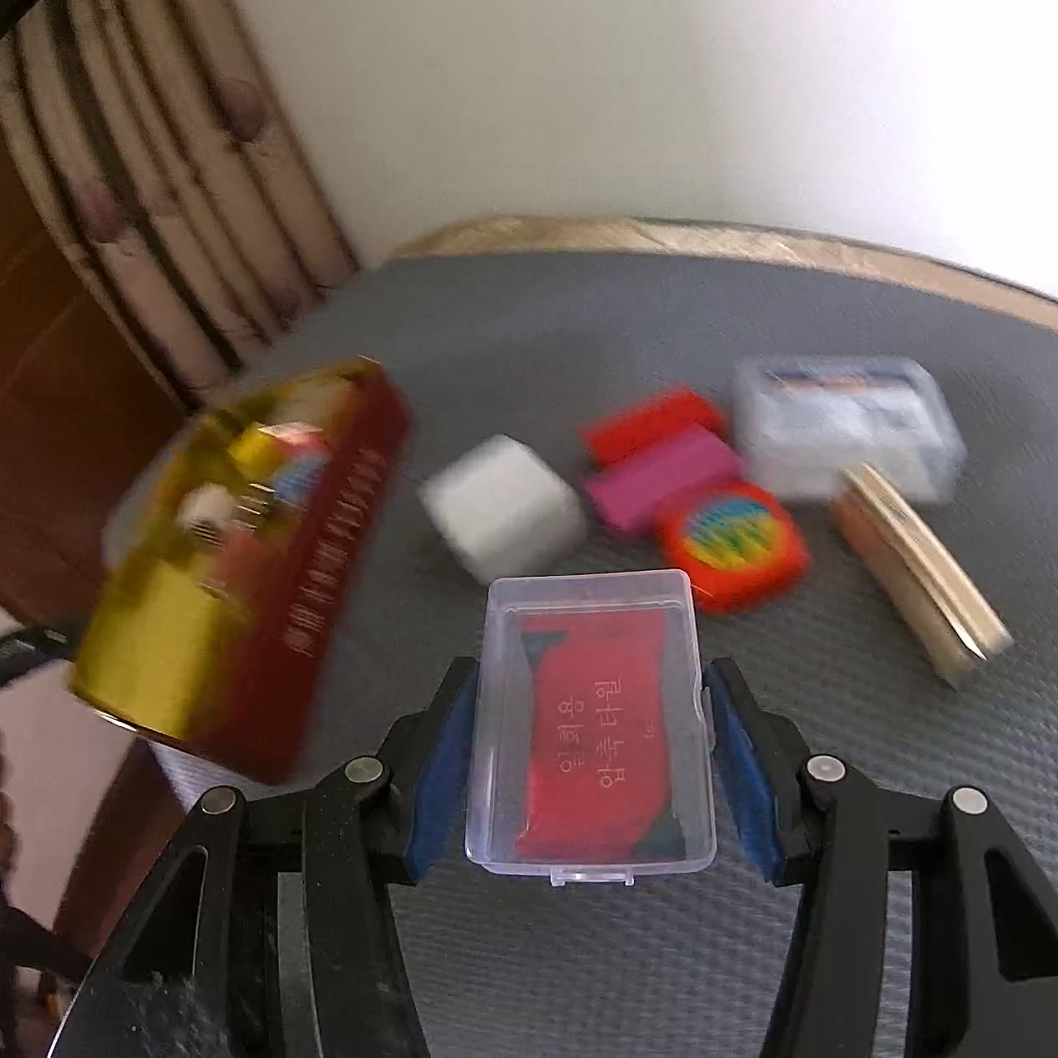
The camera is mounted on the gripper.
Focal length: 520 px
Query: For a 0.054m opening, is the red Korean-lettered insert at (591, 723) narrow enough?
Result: Yes.
